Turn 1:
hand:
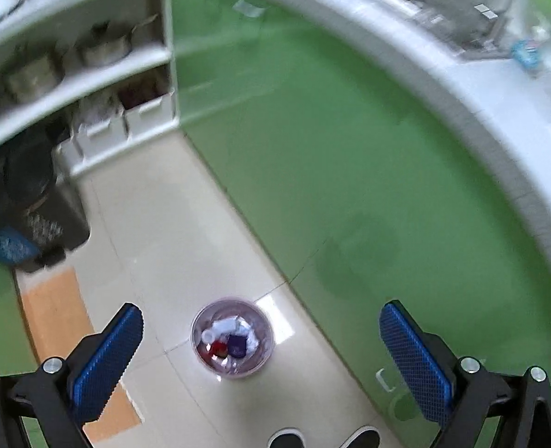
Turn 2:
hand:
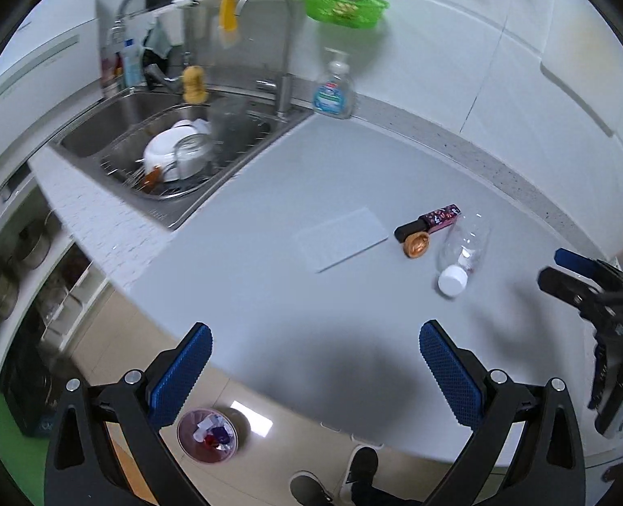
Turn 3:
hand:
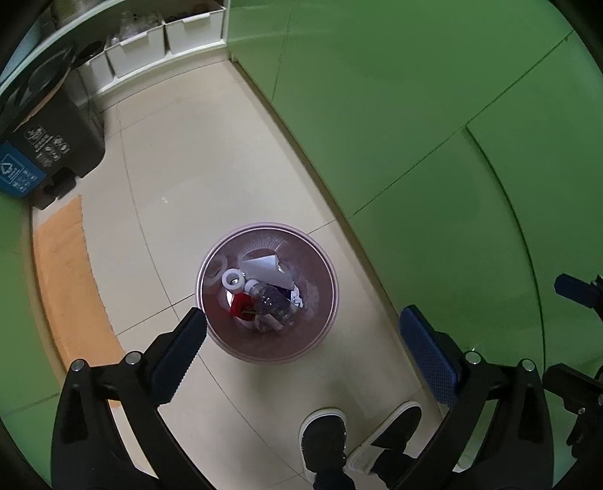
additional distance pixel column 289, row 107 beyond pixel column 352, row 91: 7.5 inches.
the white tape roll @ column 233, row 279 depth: 17.7 inches.
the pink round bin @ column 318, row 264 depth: 14.4 inches.
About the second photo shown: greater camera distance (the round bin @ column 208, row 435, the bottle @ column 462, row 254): The round bin.
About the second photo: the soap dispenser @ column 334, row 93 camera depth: 16.9 inches.
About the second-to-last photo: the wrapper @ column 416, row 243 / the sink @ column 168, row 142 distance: 18.9 inches.
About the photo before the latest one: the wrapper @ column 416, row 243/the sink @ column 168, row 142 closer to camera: The wrapper.
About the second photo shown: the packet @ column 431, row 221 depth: 11.7 inches.
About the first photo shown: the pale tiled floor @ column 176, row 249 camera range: 37.1 inches.
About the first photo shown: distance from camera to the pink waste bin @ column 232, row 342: 30.5 inches.
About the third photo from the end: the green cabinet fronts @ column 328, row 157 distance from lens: 17.4 inches.
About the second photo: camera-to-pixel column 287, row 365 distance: 7.8 inches.
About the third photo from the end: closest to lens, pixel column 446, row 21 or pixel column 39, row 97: Pixel column 446, row 21.
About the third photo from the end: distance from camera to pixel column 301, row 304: 36.5 inches.
